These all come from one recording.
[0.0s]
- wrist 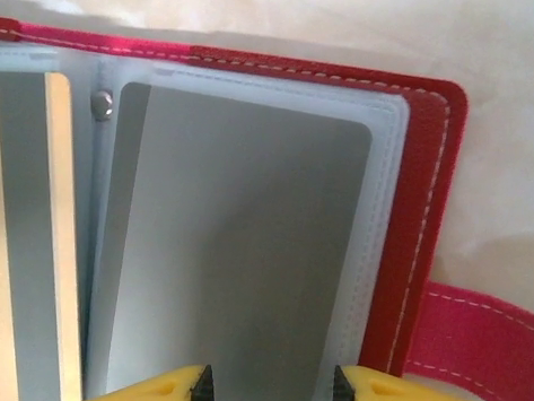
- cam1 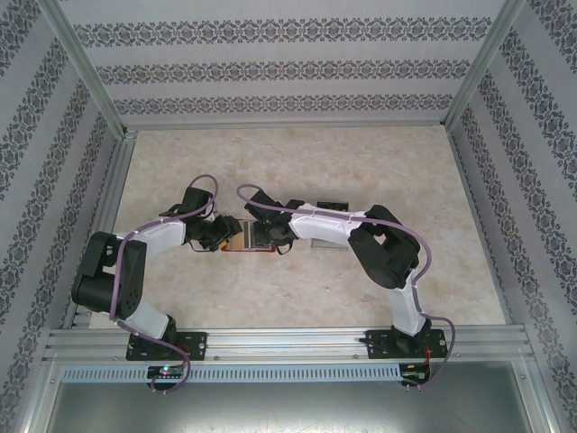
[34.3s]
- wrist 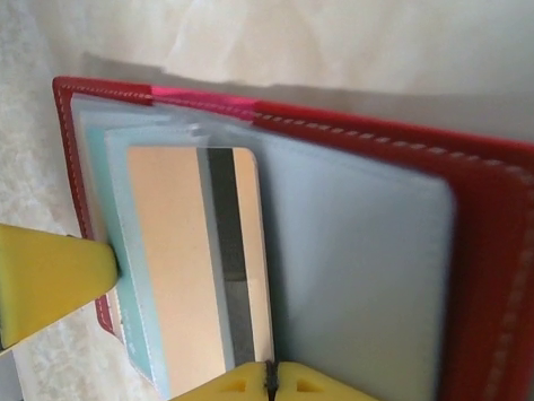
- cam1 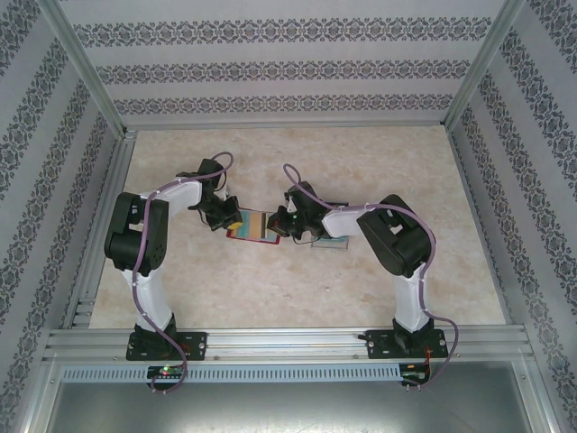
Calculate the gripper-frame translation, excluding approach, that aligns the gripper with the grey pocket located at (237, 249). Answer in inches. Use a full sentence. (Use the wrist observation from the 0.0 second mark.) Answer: Pointing the fingers straight at the grey pocket located at (237, 249) calls for a shift of 0.3 in left and 1.0 in up.
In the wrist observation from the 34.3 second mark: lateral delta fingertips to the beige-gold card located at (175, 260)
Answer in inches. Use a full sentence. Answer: Lining my fingers up with the beige-gold card located at (175, 260) takes a sideways move of 1.0 in left.
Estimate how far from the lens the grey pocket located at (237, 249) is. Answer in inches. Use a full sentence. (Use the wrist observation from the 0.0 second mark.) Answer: Looking through the camera, the grey pocket located at (237, 249) is about 3.7 in away.
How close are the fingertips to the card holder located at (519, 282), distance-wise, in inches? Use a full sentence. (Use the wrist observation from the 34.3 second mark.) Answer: The gap from the gripper tips to the card holder located at (519, 282) is around 2.2 in.
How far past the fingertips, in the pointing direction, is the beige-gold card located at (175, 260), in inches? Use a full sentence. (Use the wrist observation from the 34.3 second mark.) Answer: Looking down the gripper's axis, the fingertips are behind the beige-gold card located at (175, 260) by 1.2 in.
